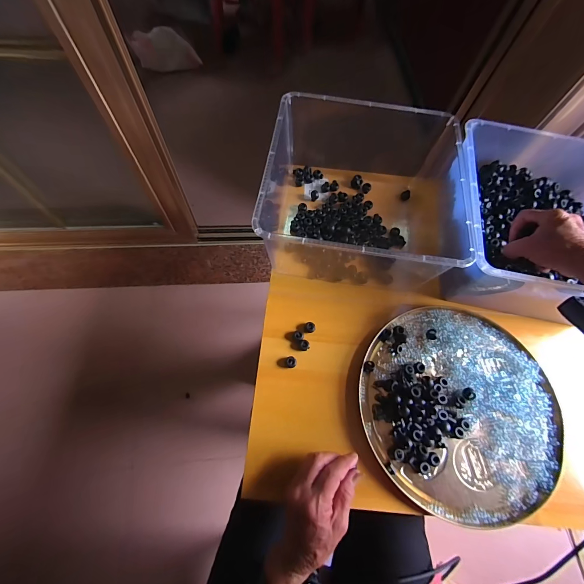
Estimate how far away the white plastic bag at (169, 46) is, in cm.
135.4
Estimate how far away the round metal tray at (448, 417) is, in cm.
42.5
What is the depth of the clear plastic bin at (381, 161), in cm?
49.0
